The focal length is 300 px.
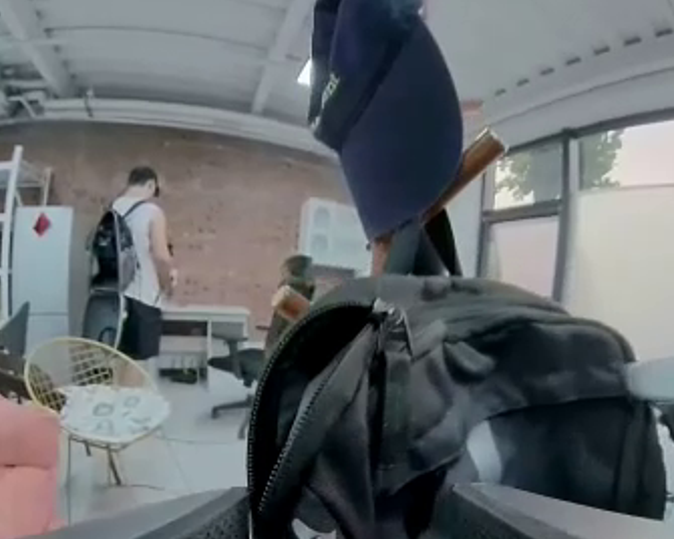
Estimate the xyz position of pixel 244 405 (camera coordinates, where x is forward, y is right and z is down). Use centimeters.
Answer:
(208.3, -71.3, 99.8)

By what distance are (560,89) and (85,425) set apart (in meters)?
3.455

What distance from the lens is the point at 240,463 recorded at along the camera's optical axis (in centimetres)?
141.0

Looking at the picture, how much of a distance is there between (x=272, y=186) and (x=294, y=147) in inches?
20.25

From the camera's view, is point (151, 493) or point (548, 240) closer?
point (151, 493)

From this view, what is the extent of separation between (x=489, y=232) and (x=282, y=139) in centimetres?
238.1

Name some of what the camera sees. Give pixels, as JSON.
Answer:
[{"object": "backpack", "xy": [383, 493]}]

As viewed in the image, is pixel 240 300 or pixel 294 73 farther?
pixel 240 300

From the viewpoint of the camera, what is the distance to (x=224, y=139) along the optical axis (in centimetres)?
316.5

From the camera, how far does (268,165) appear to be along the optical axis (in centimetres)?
335.9

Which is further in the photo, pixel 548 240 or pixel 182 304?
pixel 182 304

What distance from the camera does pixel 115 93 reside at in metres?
2.688

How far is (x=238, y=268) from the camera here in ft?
10.488

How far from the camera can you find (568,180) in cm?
224.6

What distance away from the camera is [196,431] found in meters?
1.718

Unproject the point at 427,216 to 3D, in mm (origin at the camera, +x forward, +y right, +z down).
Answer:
(198, 59, -36)

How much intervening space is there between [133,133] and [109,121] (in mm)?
270

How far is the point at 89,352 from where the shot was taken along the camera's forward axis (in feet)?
3.625
